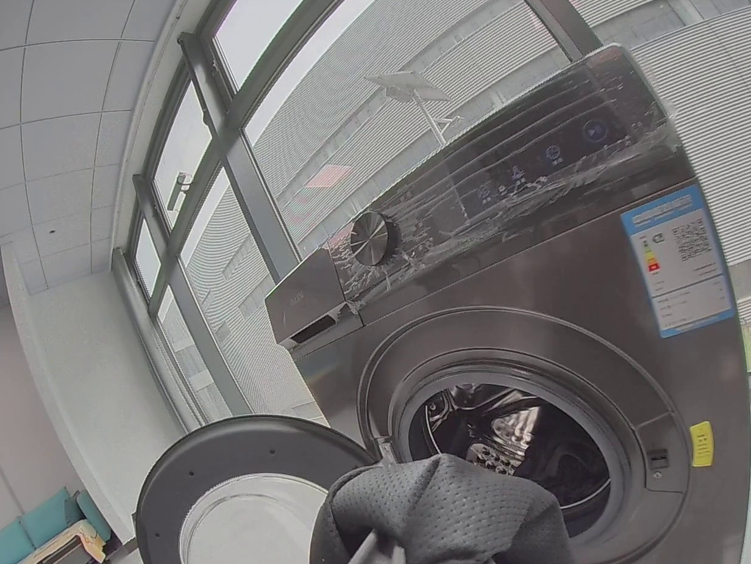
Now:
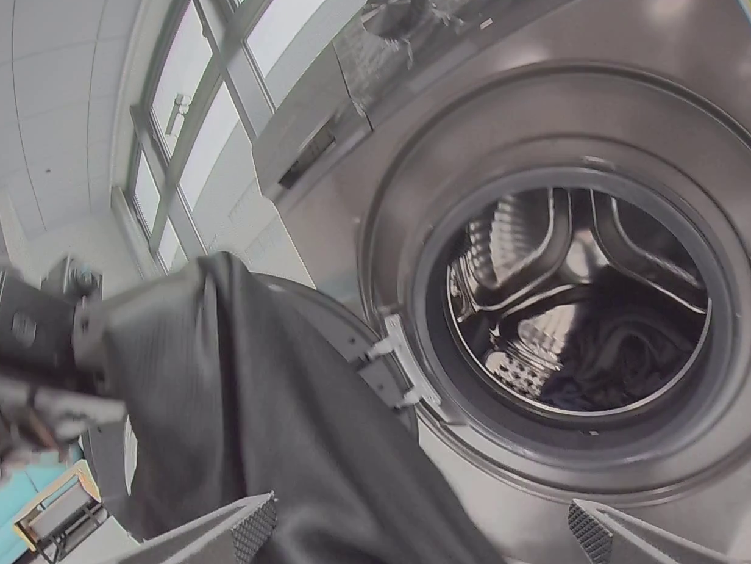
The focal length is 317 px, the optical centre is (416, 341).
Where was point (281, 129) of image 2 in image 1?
[291, 300]
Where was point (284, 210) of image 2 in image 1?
[296, 356]
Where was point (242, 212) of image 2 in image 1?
[242, 289]
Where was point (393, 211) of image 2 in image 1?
[381, 378]
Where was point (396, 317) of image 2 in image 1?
[388, 445]
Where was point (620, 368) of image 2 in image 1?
[562, 476]
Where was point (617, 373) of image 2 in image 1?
[560, 479]
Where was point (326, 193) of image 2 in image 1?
[329, 357]
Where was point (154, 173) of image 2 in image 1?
[155, 241]
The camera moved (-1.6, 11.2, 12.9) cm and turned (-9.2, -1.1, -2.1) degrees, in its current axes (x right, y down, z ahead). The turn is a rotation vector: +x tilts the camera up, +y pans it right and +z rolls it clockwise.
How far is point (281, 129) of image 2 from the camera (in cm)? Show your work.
Match in image 1: (291, 300)
Lens distortion: too large to triangulate
Depth by eye ≈ 32.3 cm
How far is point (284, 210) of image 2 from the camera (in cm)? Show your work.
Match in image 1: (296, 356)
Lens distortion: too large to triangulate
Depth by eye ≈ 39.5 cm
